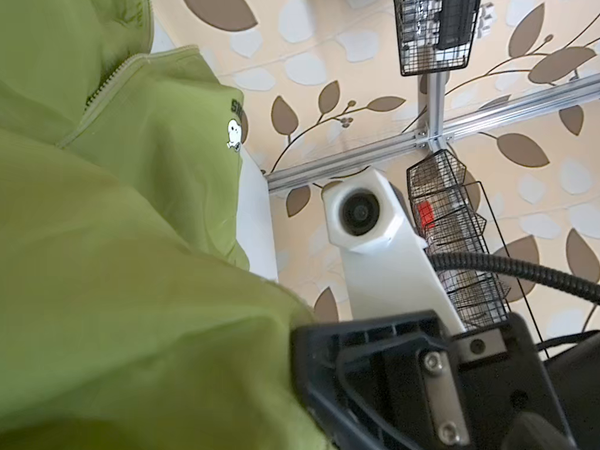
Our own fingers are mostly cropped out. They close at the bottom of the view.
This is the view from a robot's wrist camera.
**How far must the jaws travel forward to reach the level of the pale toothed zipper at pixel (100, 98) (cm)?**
23.0 cm.

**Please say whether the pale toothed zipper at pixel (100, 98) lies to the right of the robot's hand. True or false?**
False.

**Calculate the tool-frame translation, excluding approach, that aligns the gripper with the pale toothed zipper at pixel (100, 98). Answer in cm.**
Left by 15.9 cm / up by 3.1 cm.

